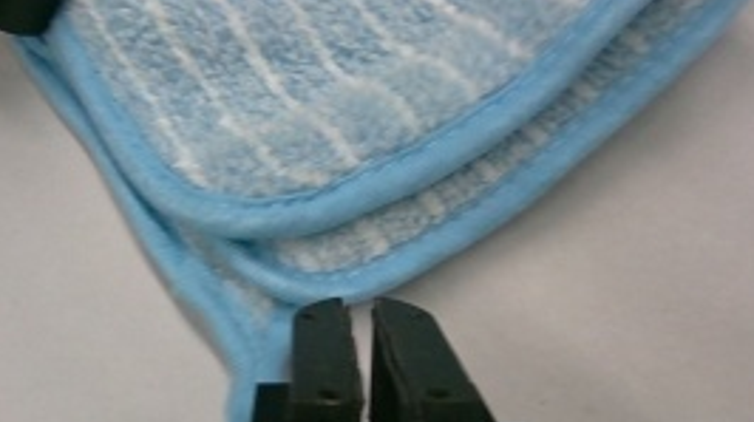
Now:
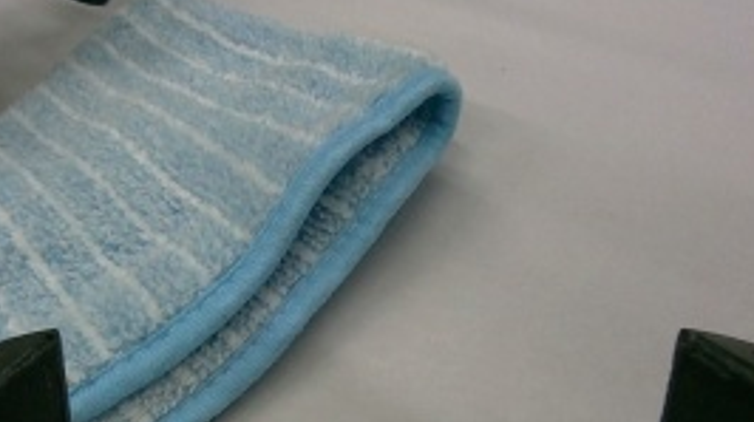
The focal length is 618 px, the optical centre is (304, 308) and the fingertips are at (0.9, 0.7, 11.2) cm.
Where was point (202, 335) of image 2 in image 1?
[463, 158]
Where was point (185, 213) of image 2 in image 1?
[438, 23]
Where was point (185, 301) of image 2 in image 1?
[448, 116]
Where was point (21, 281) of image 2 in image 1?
[237, 76]
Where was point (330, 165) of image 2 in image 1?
out of view
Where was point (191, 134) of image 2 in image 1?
out of view
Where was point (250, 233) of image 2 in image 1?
[532, 51]
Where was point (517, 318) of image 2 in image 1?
out of view
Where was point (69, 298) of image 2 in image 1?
[294, 102]
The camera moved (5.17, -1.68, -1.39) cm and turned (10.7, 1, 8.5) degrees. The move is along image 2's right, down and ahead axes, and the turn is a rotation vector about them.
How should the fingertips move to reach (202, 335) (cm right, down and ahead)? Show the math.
In image 1: (463, 158)
Lens distortion: small
With the camera's turn undone = (463, 158) rotated by (-10.7, -1, -8.5) degrees = (432, 256)
Disparity in x = 432 - 202 = 230 px
Pixels from centre = 432 - 304 = 128 px
Depth = (focal length * move right - pixels from centre * move ahead) / disparity = (618 * 5.17 - 128 * (-1.39)) / 230 = (3195.06 - (-177.92)) / 230 = 3372.98 / 230 = 14.7 cm
Right of the camera = (x - centre x) * depth / focal length = (202 - 304) * 14.7 / 618 = -2.4 cm
Down from the camera = (y - centre y) * depth / focal length = (335 - 308) * 14.7 / 618 = 0.6 cm
Offset = (right, down, depth) - fingertips = (-2.4, 0.6, 14.7) - (0.9, 0.7, 11.2) = (-3.3, -0.1, 3.5) cm
Between the fingers? no
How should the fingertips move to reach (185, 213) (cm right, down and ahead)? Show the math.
In image 1: (438, 23)
Lens distortion: small
With the camera's turn undone = (438, 23) rotated by (-10.7, -1, -8.5) degrees = (386, 139)
Disparity in x = 386 - 185 = 201 px
Pixels from centre = 386 - 304 = 82 px
Depth = (focal length * move right - pixels from centre * move ahead) / disparity = (618 * 5.17 - 82 * (-1.39)) / 201 = (3195.06 - (-113.98)) / 201 = 3309.04 / 201 = 16.5 cm
Right of the camera = (x - centre x) * depth / focal length = (185 - 304) * 16.5 / 618 = -3.2 cm
Down from the camera = (y - centre y) * depth / focal length = (213 - 308) * 16.5 / 618 = -2.5 cm
Offset = (right, down, depth) - fingertips = (-3.2, -2.5, 16.5) - (0.9, 0.7, 11.2) = (-4.1, -3.2, 5.3) cm
Between the fingers? no
